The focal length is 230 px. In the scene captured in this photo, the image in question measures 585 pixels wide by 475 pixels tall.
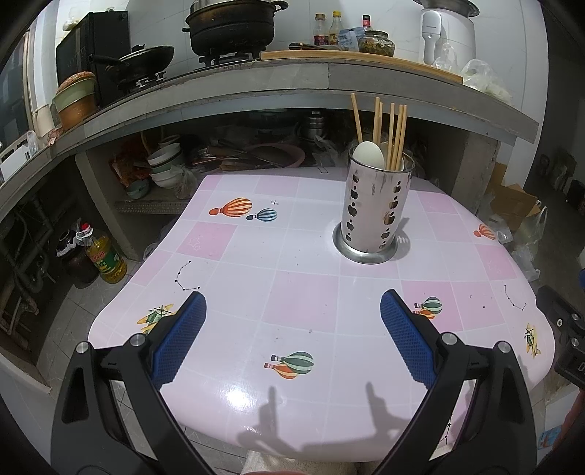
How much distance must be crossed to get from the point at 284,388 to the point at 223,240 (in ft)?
0.931

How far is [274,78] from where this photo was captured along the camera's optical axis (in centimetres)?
37.0

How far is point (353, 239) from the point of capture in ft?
1.158

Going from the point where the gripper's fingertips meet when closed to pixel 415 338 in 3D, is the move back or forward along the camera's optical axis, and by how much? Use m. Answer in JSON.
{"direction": "back", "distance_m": 0.057}

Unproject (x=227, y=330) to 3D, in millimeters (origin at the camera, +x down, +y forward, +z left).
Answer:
(130, 270, 88)

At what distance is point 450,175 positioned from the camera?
0.530 metres

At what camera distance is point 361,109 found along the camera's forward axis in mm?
434

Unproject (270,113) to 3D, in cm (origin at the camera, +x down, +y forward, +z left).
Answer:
(-46.9, 79.0, 9.4)

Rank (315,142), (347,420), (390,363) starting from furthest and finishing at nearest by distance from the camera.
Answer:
(315,142), (390,363), (347,420)

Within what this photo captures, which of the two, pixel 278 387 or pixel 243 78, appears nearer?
pixel 278 387

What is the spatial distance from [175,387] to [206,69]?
0.588 m

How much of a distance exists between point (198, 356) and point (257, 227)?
26.5 cm

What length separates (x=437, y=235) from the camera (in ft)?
1.293

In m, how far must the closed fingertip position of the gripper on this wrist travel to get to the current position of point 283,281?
0.210

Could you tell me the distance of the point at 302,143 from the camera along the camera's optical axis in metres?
0.858

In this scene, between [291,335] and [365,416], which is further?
[291,335]

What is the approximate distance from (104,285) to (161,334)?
4.225ft

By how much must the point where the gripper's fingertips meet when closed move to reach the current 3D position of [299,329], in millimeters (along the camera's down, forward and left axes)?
(92, 146, -7)

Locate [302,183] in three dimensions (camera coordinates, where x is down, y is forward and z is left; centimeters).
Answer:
(-11.8, 52.8, -2.1)

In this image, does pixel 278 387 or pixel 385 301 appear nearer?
pixel 385 301

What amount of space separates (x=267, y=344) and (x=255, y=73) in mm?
477

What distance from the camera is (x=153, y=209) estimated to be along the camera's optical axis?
0.765m

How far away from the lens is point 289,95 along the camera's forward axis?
1.328ft

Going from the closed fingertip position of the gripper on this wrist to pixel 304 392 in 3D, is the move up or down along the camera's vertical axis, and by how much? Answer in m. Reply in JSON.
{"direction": "down", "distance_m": 0.146}

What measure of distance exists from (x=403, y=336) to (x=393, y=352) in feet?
0.672

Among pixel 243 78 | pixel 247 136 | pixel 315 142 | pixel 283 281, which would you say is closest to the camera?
pixel 283 281

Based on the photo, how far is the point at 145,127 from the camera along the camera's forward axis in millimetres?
496
